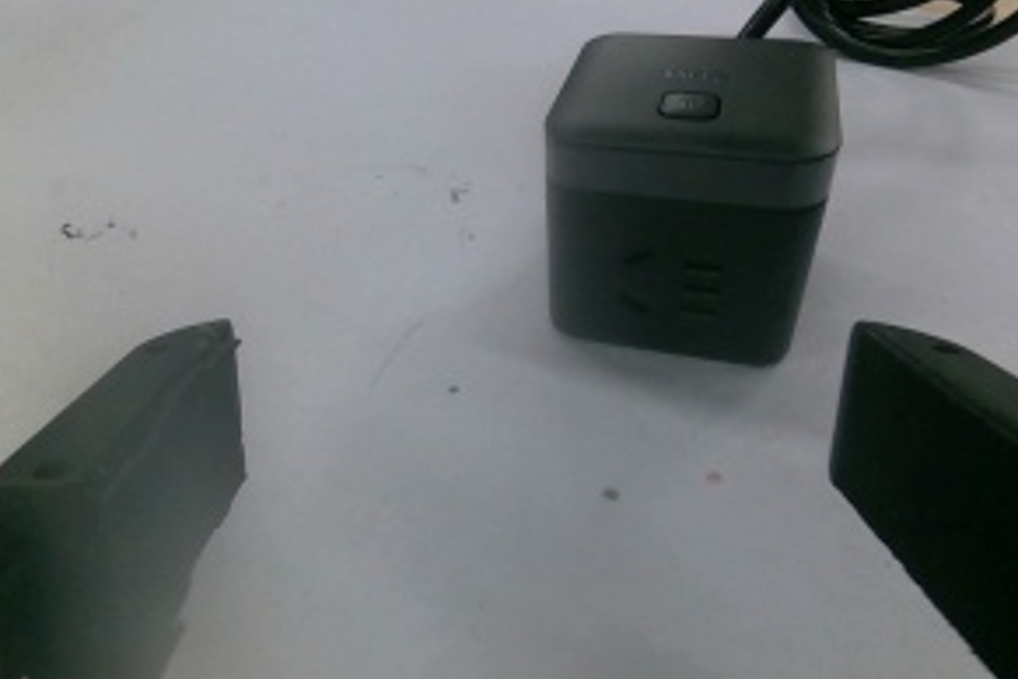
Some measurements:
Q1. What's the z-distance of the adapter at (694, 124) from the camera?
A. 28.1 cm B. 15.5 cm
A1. B

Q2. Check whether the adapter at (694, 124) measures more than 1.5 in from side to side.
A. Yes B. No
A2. A

